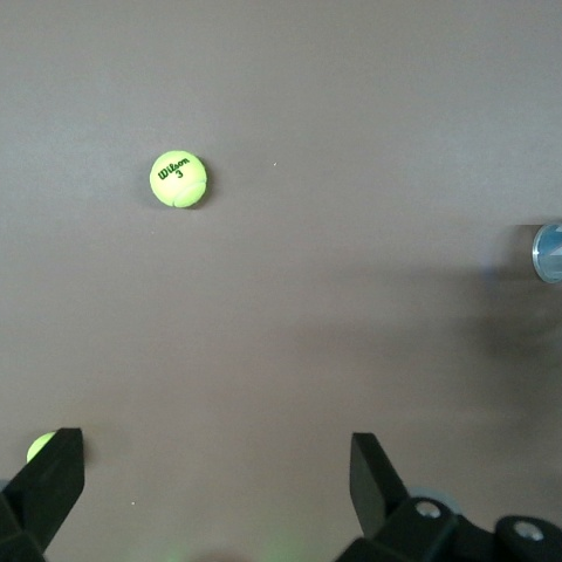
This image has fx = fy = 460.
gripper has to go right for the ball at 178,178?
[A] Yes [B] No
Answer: B
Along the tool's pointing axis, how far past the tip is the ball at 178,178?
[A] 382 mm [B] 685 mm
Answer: A
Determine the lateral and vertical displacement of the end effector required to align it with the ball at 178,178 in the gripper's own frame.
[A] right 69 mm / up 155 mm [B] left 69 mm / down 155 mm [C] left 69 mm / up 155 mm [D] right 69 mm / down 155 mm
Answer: C
